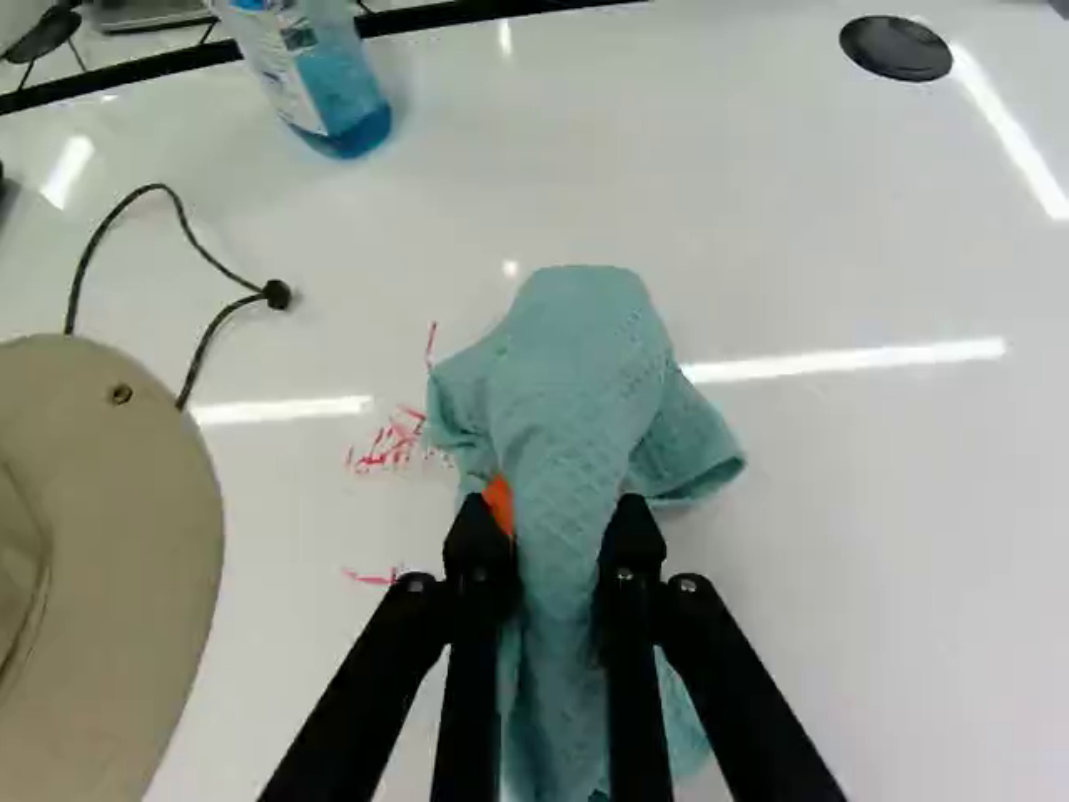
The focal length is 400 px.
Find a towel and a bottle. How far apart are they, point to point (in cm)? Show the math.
Towel: at (570, 401), depth ≈ 12.2 cm
Bottle: at (303, 45), depth ≈ 23.1 cm
Gap in the image plane ≈ 26.2 cm
Depth gap = 23.1 - 12.2 = 10.9 cm
Total distance = √(gap in the image plane² + depth gap²) = √(26.2² + 10.9²) = 28.4 cm
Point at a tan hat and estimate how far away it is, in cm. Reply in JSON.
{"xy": [109, 492], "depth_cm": 21.2}
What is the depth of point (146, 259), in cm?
27.9
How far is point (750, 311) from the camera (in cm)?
23.9
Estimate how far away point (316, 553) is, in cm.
20.3
